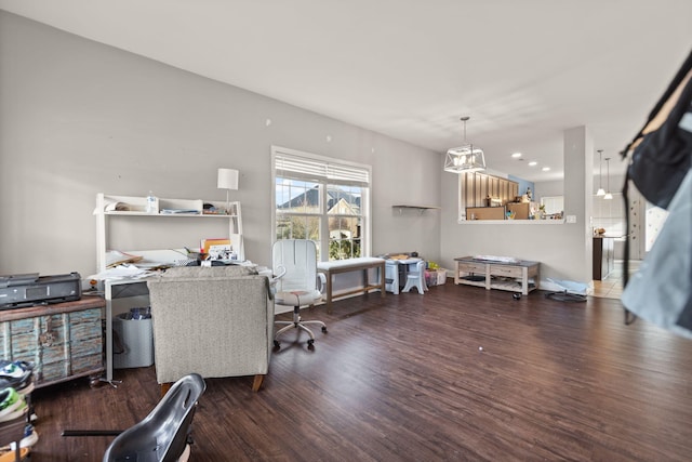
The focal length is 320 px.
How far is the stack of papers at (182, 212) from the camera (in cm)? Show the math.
Endpoints: (159, 212), (200, 212)
Actual span ≈ 40.2 cm
Apparent span = 200 - 159 = 41 px
Depth = focal length · actual span / apparent span = 320 · 40.2 / 41 = 313.8 cm
